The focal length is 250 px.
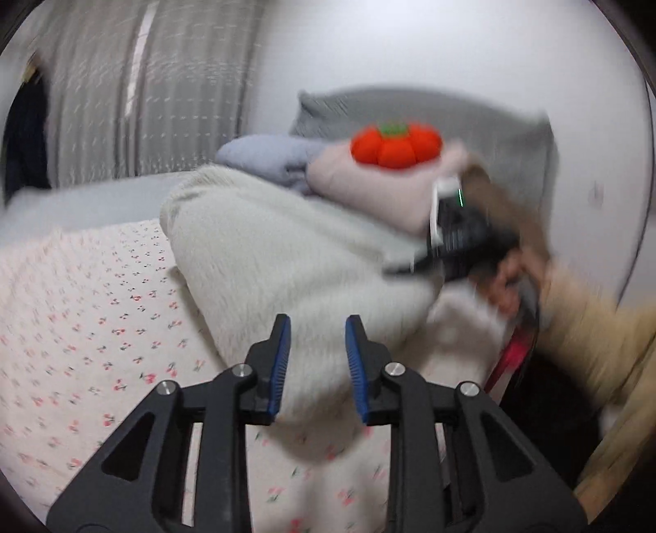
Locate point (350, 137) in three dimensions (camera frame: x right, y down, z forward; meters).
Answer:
(0.213, -0.784, 1.468)

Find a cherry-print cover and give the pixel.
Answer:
[82, 319]

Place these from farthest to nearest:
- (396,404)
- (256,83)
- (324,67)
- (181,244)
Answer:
(256,83) > (324,67) > (181,244) > (396,404)

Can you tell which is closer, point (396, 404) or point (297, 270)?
point (396, 404)

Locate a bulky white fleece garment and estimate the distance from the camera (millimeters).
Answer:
(287, 262), 210 millimeters

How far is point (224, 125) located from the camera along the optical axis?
86.55 inches

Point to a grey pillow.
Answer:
[430, 118]

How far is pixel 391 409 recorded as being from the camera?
6.6 centimetres

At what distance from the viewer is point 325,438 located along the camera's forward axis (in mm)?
172

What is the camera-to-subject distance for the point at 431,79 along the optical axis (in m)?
1.110

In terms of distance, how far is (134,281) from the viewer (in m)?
0.302

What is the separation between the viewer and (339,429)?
182 mm

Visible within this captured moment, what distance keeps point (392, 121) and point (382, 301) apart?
142.3 cm

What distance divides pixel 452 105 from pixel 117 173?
258.9 centimetres

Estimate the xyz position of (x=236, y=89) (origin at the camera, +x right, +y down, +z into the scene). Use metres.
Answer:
(-0.839, -1.781, 2.095)

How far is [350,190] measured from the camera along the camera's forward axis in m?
0.867

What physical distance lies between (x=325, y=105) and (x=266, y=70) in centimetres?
112.6

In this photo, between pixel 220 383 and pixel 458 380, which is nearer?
pixel 220 383

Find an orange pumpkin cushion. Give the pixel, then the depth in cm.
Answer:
[396,144], 83.0 cm

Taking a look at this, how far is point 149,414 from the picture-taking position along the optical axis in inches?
2.12

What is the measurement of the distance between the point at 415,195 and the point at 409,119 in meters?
0.806
